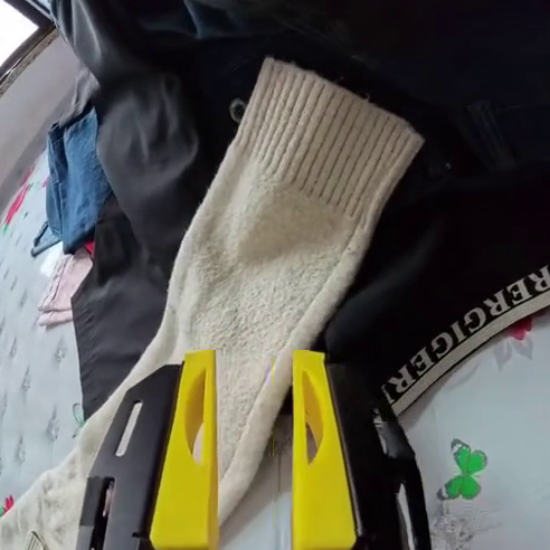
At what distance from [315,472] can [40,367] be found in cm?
48.5

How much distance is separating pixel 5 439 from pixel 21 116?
55.13 inches

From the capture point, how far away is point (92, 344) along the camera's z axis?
32.7 cm

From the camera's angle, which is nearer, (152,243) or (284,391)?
(284,391)

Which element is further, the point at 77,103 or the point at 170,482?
the point at 77,103

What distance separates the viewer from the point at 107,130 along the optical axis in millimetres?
265

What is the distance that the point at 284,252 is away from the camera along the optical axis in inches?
8.12

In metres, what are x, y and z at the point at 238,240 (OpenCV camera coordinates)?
(-0.024, -0.023, 0.213)

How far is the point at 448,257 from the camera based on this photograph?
18.1 cm

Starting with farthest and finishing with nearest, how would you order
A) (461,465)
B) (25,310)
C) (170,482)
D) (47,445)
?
1. (25,310)
2. (47,445)
3. (461,465)
4. (170,482)

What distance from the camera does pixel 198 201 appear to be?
0.767 ft

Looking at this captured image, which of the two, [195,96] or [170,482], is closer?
[170,482]

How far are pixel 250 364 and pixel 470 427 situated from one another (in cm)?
14.2

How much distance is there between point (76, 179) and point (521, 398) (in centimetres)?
52.2

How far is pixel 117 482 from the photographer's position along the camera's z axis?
5.7 centimetres

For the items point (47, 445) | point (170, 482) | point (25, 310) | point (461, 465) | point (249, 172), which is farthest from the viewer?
point (25, 310)

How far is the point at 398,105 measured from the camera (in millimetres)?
167

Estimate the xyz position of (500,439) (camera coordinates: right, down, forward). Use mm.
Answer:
(139, 87, 144)

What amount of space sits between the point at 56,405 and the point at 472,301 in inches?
18.03

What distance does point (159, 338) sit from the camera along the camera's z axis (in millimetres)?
251

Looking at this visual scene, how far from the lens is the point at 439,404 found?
0.170 m

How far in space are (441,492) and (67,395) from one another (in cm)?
40.5

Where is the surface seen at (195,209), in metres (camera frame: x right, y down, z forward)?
(-0.059, -0.051, 0.236)
